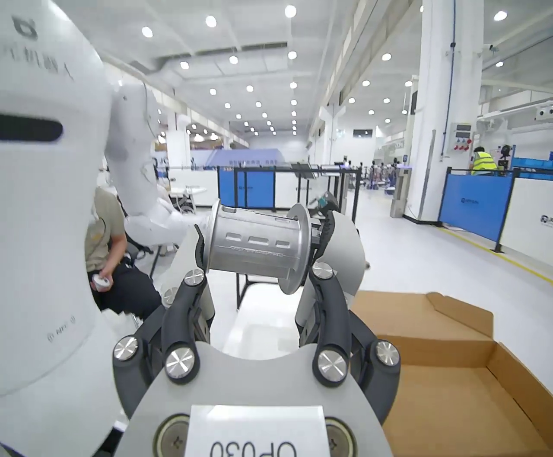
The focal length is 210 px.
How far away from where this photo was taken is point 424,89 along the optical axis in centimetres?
307.0

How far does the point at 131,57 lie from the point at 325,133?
4667mm

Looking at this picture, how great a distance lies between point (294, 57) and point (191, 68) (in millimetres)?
2382

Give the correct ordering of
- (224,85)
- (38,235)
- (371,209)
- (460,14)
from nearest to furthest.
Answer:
(38,235)
(460,14)
(371,209)
(224,85)

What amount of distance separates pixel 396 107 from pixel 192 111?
17.770ft

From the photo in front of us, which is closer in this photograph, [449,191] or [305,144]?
[449,191]

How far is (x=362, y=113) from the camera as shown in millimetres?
5332

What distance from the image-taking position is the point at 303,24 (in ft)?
12.178

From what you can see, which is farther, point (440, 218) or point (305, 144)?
point (305, 144)

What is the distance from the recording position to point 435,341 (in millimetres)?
402

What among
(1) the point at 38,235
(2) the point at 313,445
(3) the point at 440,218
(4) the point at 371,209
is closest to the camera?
(2) the point at 313,445

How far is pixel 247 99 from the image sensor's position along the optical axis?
5.824 metres

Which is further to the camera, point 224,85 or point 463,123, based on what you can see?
point 224,85

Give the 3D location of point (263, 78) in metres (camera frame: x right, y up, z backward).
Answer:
(-0.024, 3.848, -5.455)

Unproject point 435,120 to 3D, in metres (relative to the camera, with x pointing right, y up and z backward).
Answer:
(2.667, 1.603, -3.054)

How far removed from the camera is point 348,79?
5.180 m

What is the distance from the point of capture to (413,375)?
0.394m

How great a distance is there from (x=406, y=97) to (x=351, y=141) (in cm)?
157.9

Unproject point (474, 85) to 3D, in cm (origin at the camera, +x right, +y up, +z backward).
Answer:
(309.4, 202.1, -273.6)

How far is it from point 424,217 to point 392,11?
11.724ft

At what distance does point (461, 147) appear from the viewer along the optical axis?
120.17 inches

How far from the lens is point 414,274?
212.8 cm

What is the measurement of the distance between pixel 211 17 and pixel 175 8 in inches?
22.47
